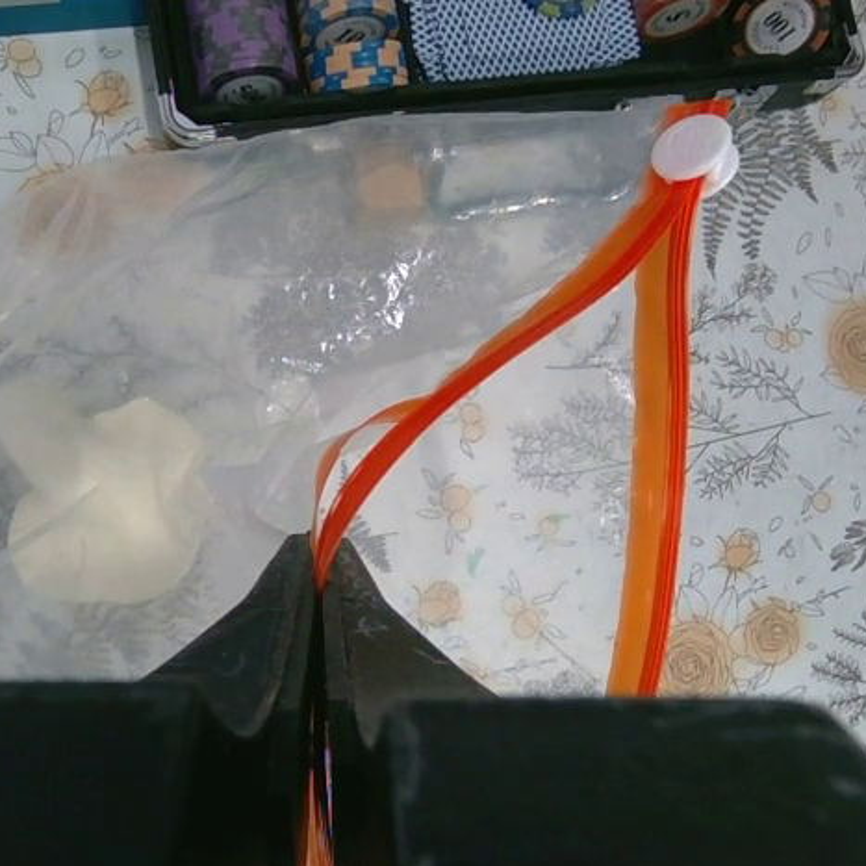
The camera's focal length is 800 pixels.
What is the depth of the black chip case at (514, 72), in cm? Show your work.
Physical size: about 29.1 cm
Opposite edges: (156, 72), (853, 72)
Size in pixels = 853 - 156 = 697 px
Depth = focal length * physical size / size in pixels = 800 * 29.1 / 697 = 33.4 cm
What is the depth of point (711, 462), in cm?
35.4
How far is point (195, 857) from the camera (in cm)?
4.0
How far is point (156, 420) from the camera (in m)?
0.320
